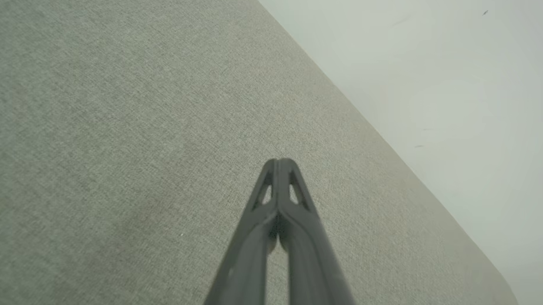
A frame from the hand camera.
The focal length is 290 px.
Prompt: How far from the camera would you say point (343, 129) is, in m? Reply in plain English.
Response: The camera is 0.350 meters from point (343, 129).

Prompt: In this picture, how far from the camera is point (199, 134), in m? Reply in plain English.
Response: Roughly 0.198 meters from the viewpoint.

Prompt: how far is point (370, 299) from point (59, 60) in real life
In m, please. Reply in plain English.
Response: Close to 0.276 meters.

